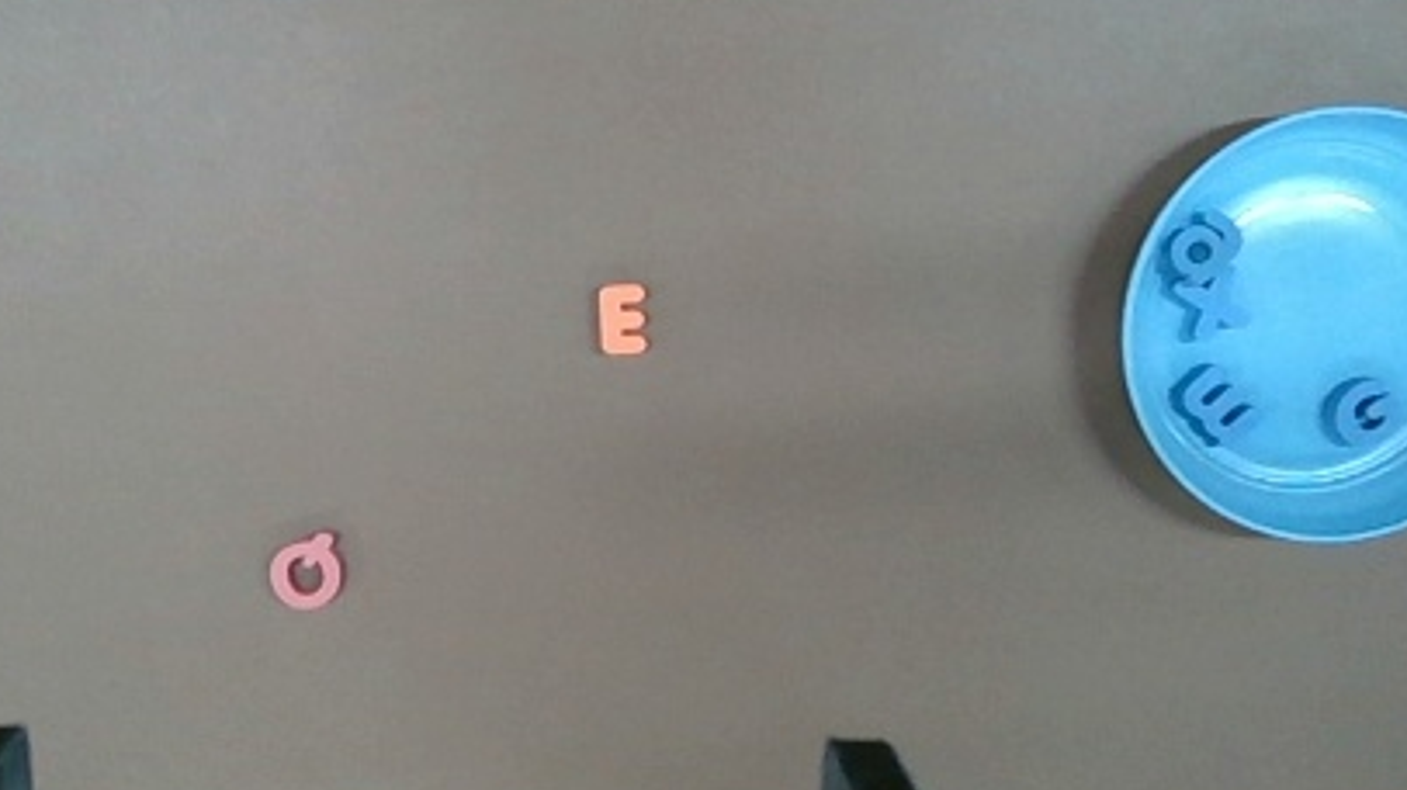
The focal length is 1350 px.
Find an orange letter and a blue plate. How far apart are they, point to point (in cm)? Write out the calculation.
Orange letter: pixel (622, 323), depth ≈ 62.5 cm
Blue plate: pixel (1339, 334), depth ≈ 62.4 cm
Difference in the image plane ≈ 33.6 cm
Depth difference = 62.5 - 62.4 = 0.1 cm
Distance = √(difference in the image plane² + depth difference²) = √(33.6² + 0.1²) = 33.6 cm
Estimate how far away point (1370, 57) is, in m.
0.617
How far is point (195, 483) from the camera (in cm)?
63.4
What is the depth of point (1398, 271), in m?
0.622
